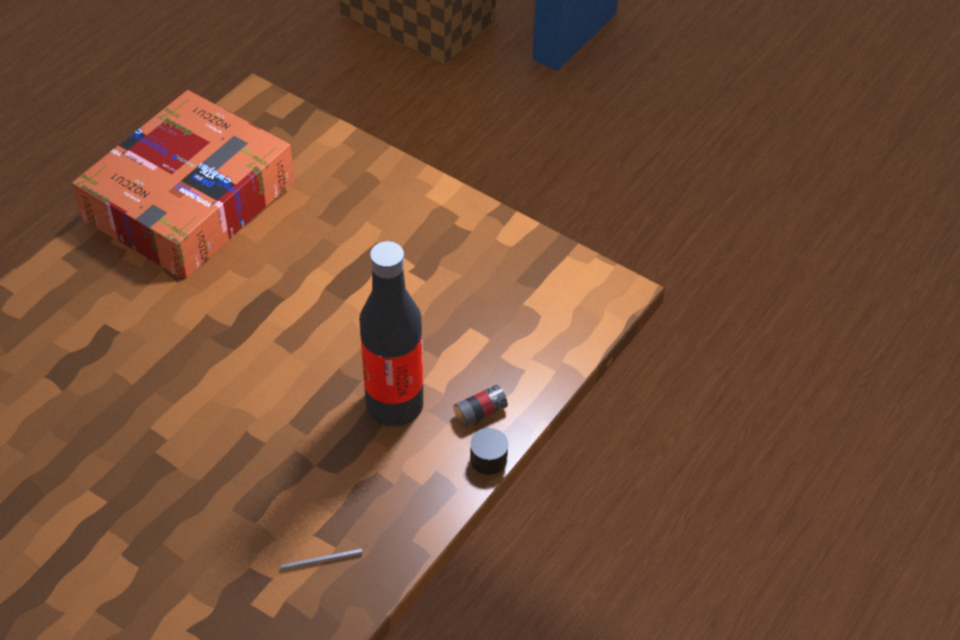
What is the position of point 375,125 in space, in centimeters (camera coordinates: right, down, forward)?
(-21.8, -40.6, 306.5)

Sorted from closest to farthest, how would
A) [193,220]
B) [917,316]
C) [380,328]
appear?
[380,328], [193,220], [917,316]

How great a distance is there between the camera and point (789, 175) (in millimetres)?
2990

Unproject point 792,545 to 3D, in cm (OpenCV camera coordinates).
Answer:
(52.0, 37.5, 244.1)

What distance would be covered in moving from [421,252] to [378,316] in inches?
11.11

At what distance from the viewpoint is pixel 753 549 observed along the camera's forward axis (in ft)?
7.99

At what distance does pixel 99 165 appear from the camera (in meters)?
1.65

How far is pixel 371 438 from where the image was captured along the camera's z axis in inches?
58.63

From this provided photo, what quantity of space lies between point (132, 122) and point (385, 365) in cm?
181.6

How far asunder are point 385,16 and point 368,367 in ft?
6.21

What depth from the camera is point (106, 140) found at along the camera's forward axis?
3.02 metres

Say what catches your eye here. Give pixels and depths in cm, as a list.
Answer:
- battery (480, 405): 148.7 cm

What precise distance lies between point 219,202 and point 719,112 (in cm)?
172.0

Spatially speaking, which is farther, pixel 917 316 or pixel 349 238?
pixel 917 316

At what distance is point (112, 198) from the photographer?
161.3cm

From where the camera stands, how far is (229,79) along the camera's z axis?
10.330ft

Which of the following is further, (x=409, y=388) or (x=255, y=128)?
(x=255, y=128)

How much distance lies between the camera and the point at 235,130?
168.4 cm
